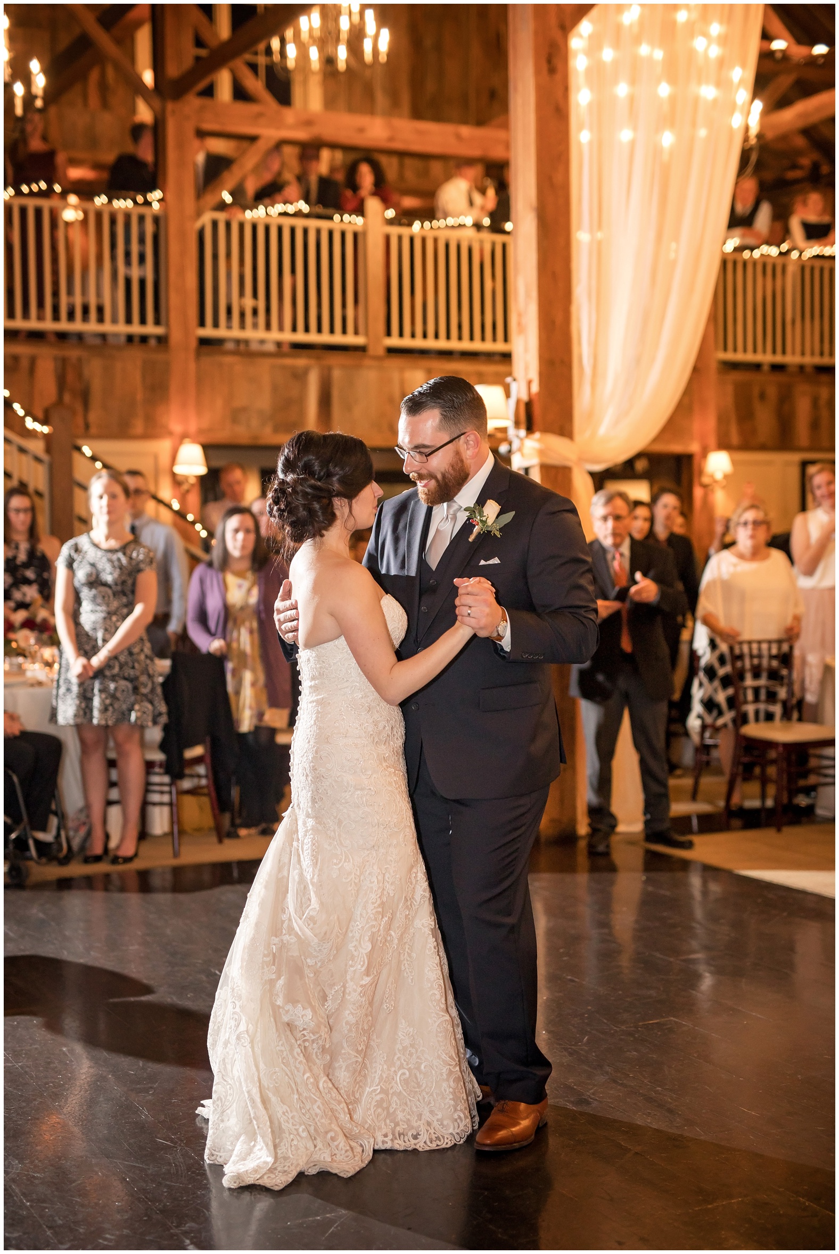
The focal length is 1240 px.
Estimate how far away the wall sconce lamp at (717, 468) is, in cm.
1124.2
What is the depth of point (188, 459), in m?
9.445
